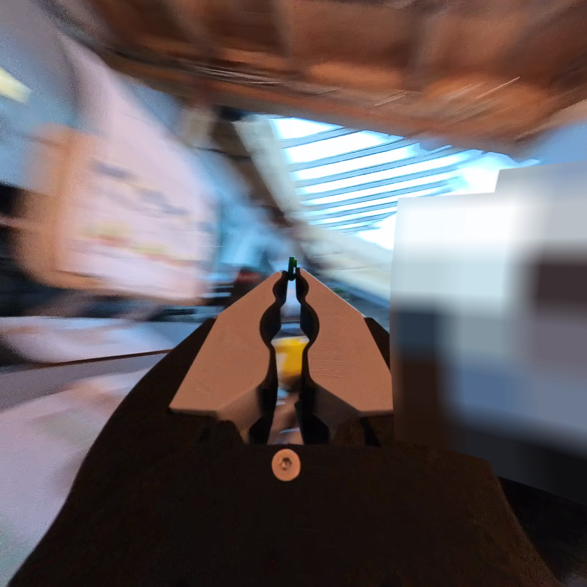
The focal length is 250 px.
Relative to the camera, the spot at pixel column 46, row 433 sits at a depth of 259 mm.
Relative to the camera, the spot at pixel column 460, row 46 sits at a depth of 2045 mm.
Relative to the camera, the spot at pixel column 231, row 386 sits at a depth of 70 mm.
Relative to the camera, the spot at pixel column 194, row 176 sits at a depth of 613 mm.
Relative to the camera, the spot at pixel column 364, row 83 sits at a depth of 2500 mm.
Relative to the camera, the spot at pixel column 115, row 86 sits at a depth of 457 mm.
